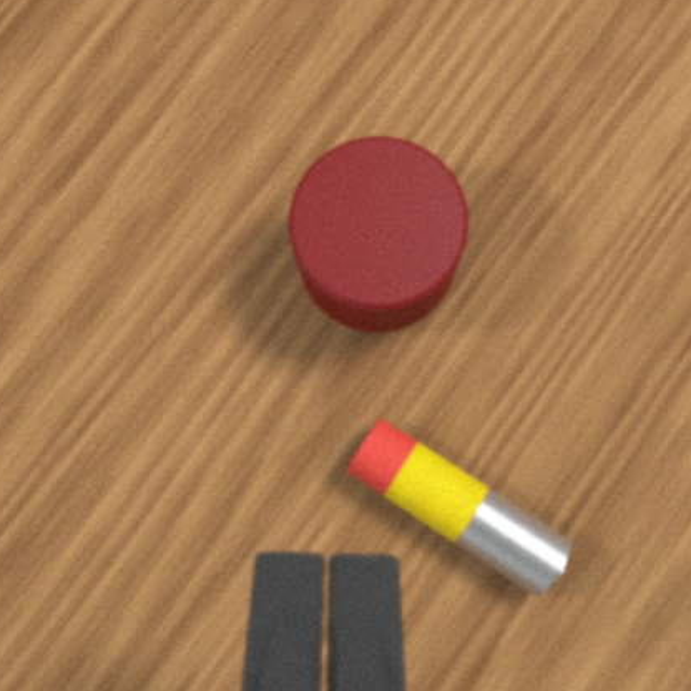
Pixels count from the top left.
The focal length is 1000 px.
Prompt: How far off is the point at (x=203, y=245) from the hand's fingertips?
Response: about 11.4 cm

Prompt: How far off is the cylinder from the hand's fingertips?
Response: about 8.4 cm

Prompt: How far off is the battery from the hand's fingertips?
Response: about 7.2 cm

